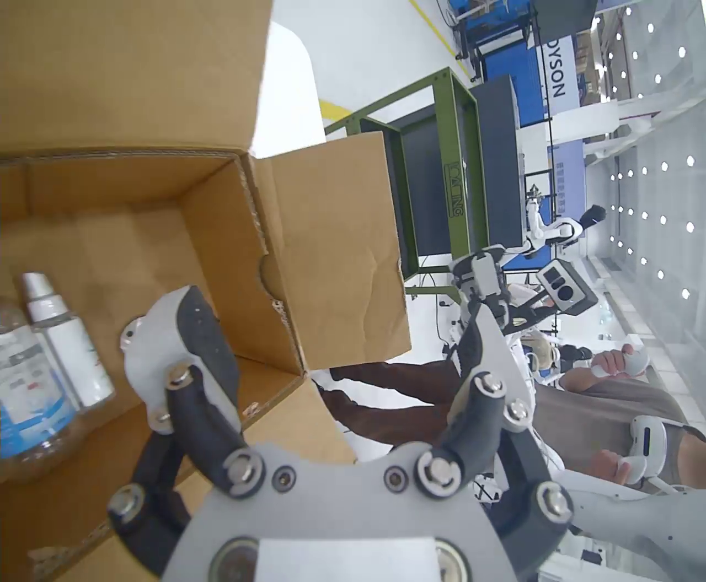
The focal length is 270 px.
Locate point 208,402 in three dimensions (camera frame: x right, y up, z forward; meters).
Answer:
(-0.037, -0.030, 0.072)

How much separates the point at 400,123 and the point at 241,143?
1.15 meters

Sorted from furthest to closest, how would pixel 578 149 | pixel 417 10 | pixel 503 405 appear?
pixel 578 149 > pixel 417 10 > pixel 503 405

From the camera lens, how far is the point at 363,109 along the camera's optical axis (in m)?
0.90

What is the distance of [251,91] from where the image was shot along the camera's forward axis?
0.20 metres

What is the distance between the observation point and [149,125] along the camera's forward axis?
16.8 centimetres

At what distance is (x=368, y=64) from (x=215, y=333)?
249.4 cm

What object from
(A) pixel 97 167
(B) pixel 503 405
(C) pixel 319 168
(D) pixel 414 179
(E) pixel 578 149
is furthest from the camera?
(E) pixel 578 149

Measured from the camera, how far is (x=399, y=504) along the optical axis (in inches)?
2.05

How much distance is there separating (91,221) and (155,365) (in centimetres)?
28.0

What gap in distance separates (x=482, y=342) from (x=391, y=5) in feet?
11.22

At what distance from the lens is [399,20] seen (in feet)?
7.61

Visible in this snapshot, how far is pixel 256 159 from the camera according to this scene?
238 millimetres

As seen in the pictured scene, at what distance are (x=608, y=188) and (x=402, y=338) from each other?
7093 millimetres

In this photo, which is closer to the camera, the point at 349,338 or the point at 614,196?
the point at 349,338

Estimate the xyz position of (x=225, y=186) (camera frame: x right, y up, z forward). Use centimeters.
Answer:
(-11.3, 10.3, 24.8)

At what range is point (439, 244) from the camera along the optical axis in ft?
4.00

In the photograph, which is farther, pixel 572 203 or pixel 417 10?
pixel 572 203

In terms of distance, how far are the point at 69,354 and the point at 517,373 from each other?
1.011 feet

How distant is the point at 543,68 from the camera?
11.478 ft

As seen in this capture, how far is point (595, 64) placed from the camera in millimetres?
3576

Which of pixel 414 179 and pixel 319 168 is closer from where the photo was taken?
pixel 319 168

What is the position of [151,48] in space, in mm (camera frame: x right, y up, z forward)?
(-115, 148, 144)
